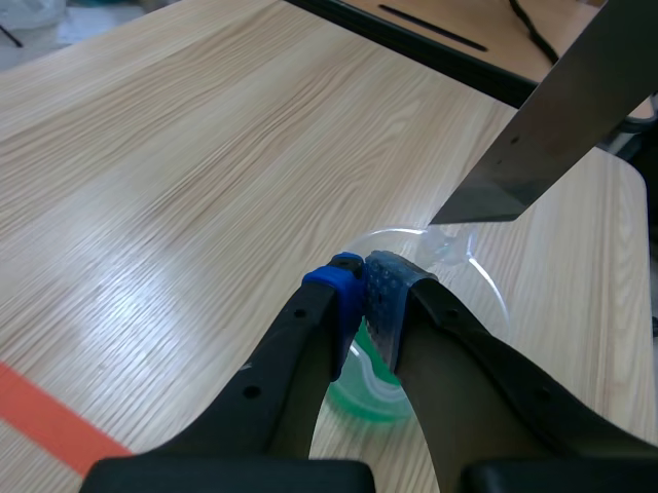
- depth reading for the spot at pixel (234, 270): 29.2 centimeters
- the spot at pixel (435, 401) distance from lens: 9.0 centimeters
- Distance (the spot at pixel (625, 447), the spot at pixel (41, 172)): 37.8 centimeters
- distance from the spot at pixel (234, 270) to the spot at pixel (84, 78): 26.5 centimeters
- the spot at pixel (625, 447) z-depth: 5.6 centimeters
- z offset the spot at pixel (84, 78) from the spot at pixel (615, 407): 9.8 centimeters
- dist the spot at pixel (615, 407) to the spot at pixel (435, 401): 27.9 centimeters
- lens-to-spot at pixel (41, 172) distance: 30.9 centimeters
